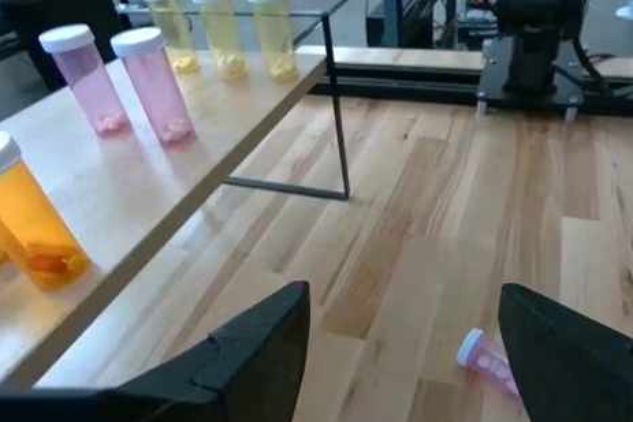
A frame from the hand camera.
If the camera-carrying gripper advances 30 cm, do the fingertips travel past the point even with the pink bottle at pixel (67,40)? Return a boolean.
true
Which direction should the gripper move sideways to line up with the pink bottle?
left
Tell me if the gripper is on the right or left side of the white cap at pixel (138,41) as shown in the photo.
right
